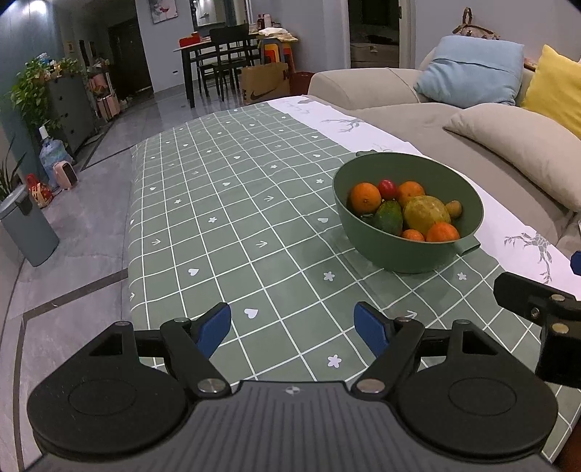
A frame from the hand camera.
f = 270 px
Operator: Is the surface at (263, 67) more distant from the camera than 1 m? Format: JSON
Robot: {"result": true}
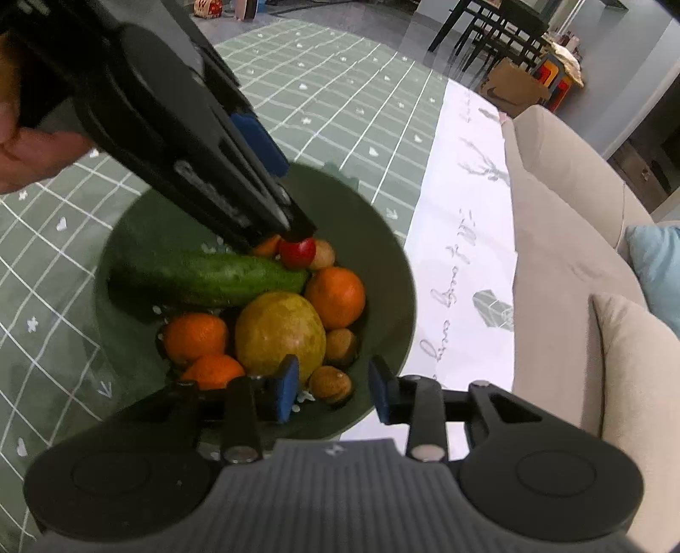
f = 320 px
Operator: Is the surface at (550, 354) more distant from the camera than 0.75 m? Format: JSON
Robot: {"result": false}
